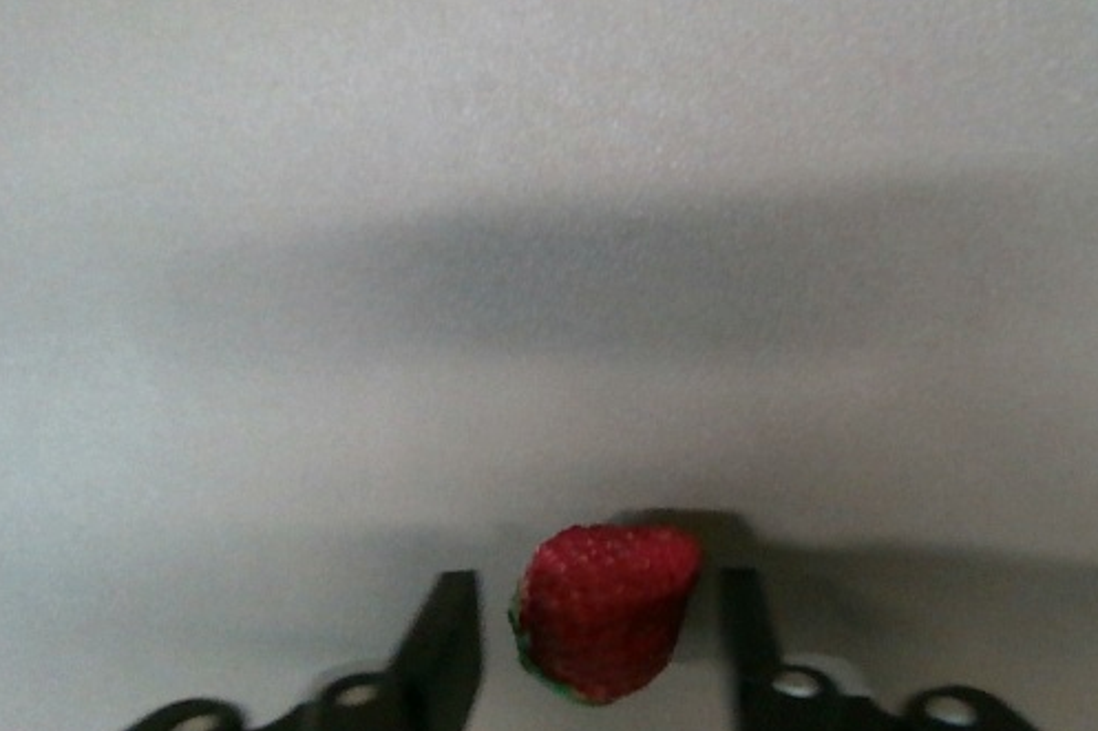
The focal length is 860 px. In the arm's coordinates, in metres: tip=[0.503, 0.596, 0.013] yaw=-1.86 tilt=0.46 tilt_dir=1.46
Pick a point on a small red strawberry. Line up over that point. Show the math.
Small red strawberry: pixel (602, 590)
Where the gripper would land: (598, 617)
Offset right in the picture ≈ 0.008 m
Offset up in the picture ≈ 0.015 m
Picture right, in the arm's axes = (cos(yaw), sin(yaw)) = (cos(-1.86), sin(-1.86)) = (-0.285, -0.958)
Picture up, in the arm's axes = (-sin(yaw), cos(yaw)) = (0.958, -0.285)
Move = offset right × picture right + offset up × picture up = 0.008 × (-0.285, -0.958) + 0.015 × (0.958, -0.285) = (0.012, -0.012) m
New position = tip + move = (0.503, 0.596) + (0.012, -0.012) = (0.515, 0.584) m
Length of the move = √(0.012² + (-0.012)²) = 0.017 m
Lined up before moving (within 0.02 m)? 0.017 < 0.02, so yes
